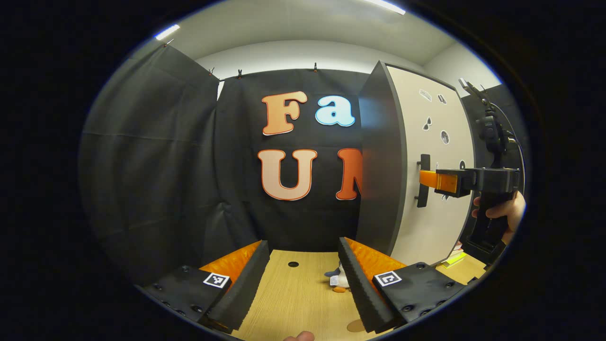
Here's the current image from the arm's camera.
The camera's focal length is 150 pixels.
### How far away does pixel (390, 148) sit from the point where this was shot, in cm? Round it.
~38 centimetres

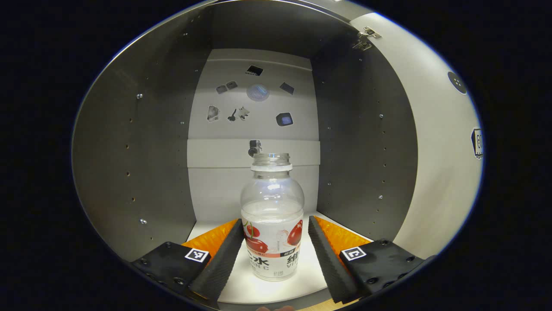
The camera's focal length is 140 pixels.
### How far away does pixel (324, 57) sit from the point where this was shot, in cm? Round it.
~31 centimetres

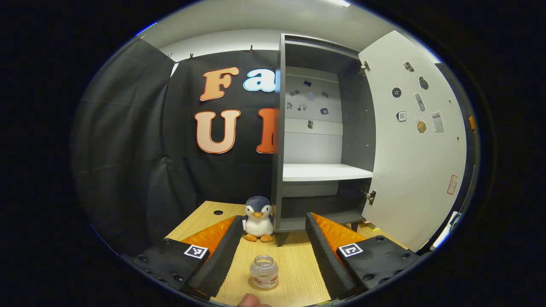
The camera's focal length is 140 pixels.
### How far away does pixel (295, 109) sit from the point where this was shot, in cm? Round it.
~66 centimetres

